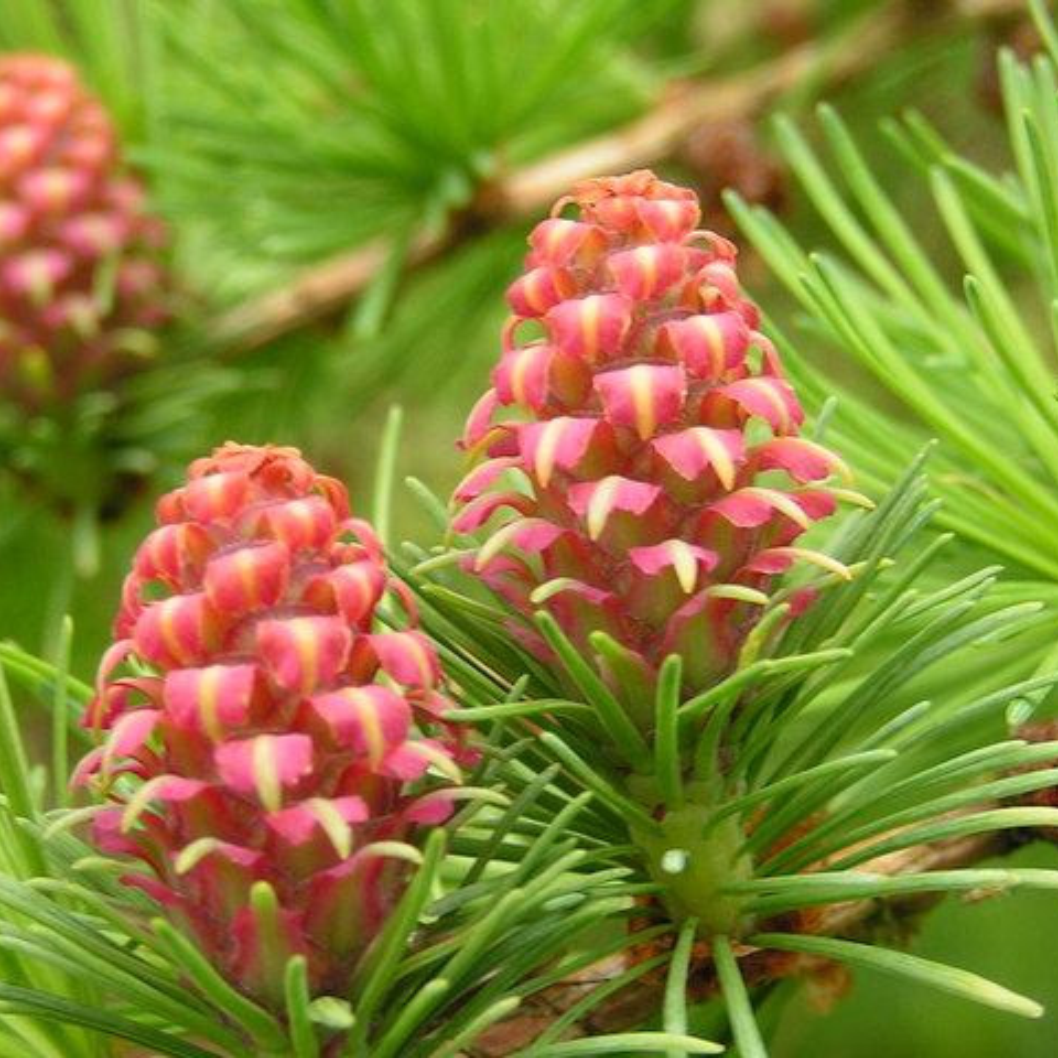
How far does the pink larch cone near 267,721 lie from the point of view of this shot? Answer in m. 0.089
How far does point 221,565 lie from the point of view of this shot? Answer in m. 0.088
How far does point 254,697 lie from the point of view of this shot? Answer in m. 0.088
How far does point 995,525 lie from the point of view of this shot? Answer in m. 0.114
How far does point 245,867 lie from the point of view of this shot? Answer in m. 0.089
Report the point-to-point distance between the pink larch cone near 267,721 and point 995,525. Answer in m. 0.040
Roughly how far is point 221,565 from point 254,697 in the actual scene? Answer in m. 0.005
